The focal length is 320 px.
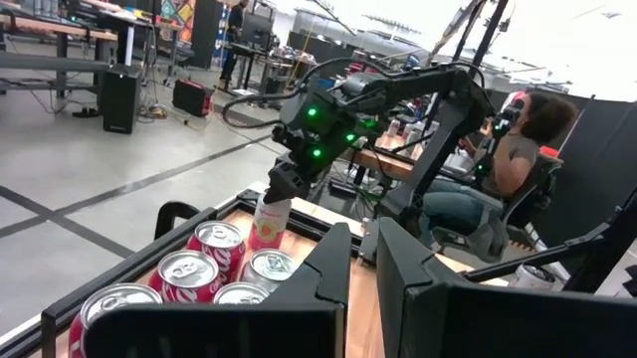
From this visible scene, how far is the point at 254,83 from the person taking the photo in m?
5.834

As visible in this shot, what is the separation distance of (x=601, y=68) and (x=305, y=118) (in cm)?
504.5

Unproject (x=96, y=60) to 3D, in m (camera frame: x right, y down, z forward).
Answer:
(-2.417, -1.309, 3.433)

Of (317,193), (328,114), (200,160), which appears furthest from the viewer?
(200,160)

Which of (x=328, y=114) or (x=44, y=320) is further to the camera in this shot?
(x=328, y=114)

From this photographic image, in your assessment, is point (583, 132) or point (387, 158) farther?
point (583, 132)

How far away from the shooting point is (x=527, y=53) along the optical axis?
4.453m

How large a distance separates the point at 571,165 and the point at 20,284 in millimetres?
4538

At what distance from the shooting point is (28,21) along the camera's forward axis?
266.1cm

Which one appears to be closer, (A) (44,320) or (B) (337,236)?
(B) (337,236)

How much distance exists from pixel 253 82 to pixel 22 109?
3.416 metres

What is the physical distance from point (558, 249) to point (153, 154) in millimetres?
3197

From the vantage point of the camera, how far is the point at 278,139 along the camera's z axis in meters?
0.553

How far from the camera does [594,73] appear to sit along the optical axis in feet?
13.015

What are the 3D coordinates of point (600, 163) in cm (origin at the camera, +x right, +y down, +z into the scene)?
(268.7, -17.3, 305.5)

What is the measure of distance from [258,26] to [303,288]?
19.151 feet

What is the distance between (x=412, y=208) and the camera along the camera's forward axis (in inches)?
25.81

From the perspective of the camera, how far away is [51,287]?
1415 millimetres

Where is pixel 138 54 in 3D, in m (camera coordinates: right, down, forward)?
(-2.425, -1.703, 4.264)

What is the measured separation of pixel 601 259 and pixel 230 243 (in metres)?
0.672

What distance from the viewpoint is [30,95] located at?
3.385 meters

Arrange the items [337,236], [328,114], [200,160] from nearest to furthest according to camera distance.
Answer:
[337,236], [328,114], [200,160]

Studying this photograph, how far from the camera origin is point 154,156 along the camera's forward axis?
3006 mm
